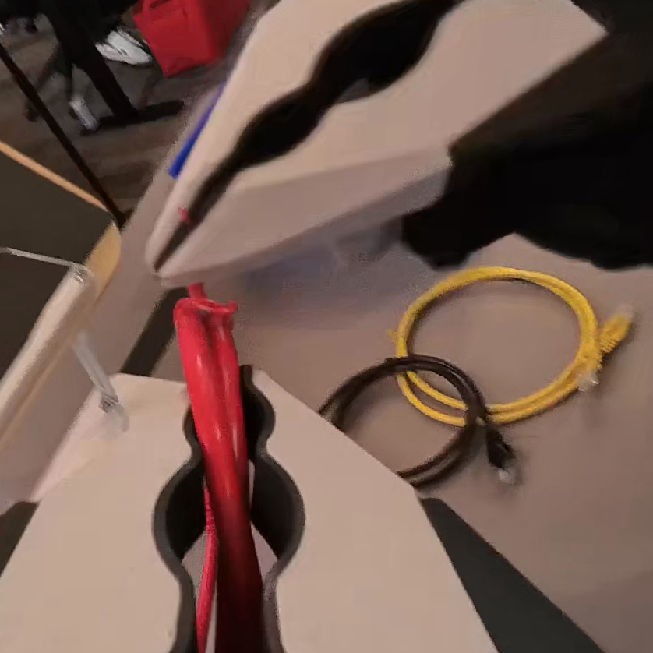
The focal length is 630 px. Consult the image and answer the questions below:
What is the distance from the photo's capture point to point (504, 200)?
0.178 m

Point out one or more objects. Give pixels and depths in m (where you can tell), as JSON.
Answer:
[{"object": "black cord coil", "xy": [415, 419]}, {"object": "yellow cord coil", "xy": [496, 346]}, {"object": "grey table", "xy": [618, 548], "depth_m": 0.391}, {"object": "coiled red ethernet cord", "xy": [217, 443]}]

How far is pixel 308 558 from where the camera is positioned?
0.081 m

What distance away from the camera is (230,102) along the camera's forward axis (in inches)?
5.84

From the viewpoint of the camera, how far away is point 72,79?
3.235m

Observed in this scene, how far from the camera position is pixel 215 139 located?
145mm

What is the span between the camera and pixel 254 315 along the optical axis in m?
0.645
